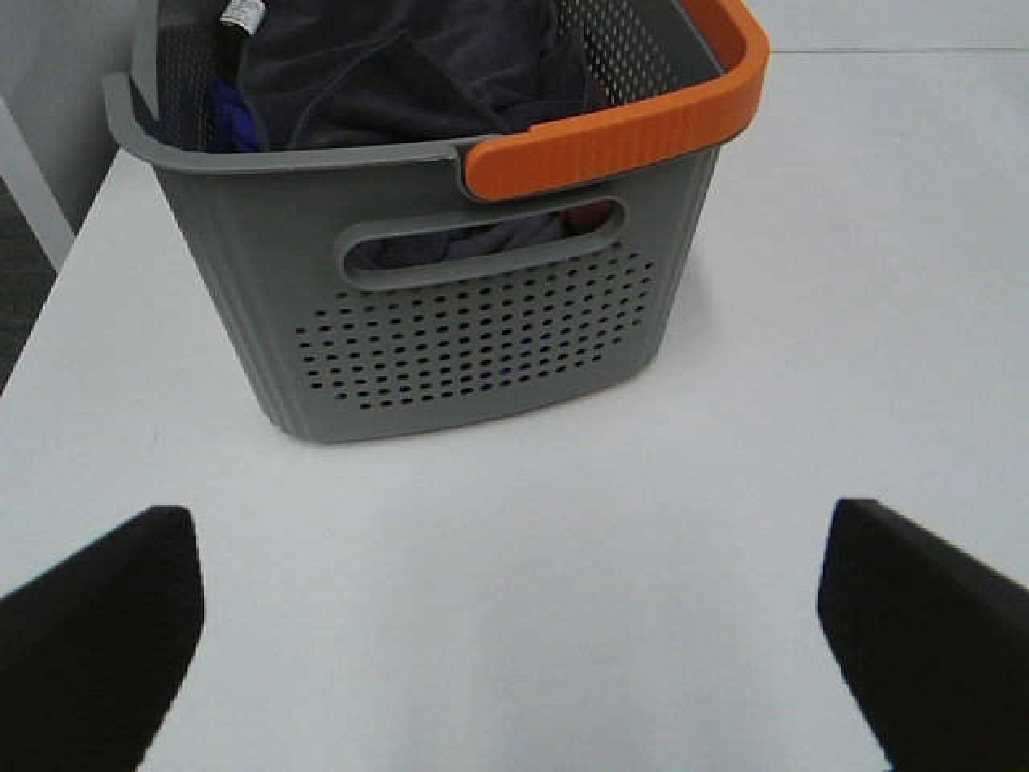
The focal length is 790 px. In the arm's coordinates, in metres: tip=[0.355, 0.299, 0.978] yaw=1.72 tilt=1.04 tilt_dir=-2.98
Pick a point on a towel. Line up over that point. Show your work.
Towel: at (420, 73)
Where the gripper would land: below the image
Offset right in the image ~ -0.054 m
Offset up in the image ~ 0.378 m
Image right, in the arm's axes = (cos(yaw), sin(yaw)) = (cos(1.72), sin(1.72)) = (-0.149, 0.989)
Image up, in the arm's axes = (-sin(yaw), cos(yaw)) = (-0.989, -0.149)
Move = offset right * image right + offset up * image up = -0.054 * (-0.149, 0.989) + 0.378 * (-0.989, -0.149) = (-0.366, -0.110) m
Goal = tip + move = (0.355, 0.299) + (-0.366, -0.110) = (-0.011, 0.189) m
Length of the move = sqrt((-0.366)**2 + (-0.110)**2) = 0.382 m
Lined up before the move (within 0.02 m)? 0.382 >= 0.02, so no
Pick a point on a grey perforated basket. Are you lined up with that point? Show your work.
Grey perforated basket: at (484, 338)
Where the gripper would land: below the image
Offset right in the image ~ -0.012 m
Offset up in the image ~ 0.187 m
Image right, in the arm's axes = (cos(yaw), sin(yaw)) = (cos(1.72), sin(1.72)) = (-0.149, 0.989)
Image up, in the arm's axes = (-sin(yaw), cos(yaw)) = (-0.989, -0.149)
Move = offset right * image right + offset up * image up = -0.012 * (-0.149, 0.989) + 0.187 * (-0.989, -0.149) = (-0.183, -0.040) m
Goal = tip + move = (0.355, 0.299) + (-0.183, -0.040) = (0.172, 0.259) m
Length of the move = sqrt((-0.183)**2 + (-0.040)**2) = 0.187 m
Lined up (within 0.02 m)? 0.187 >= 0.02, so no
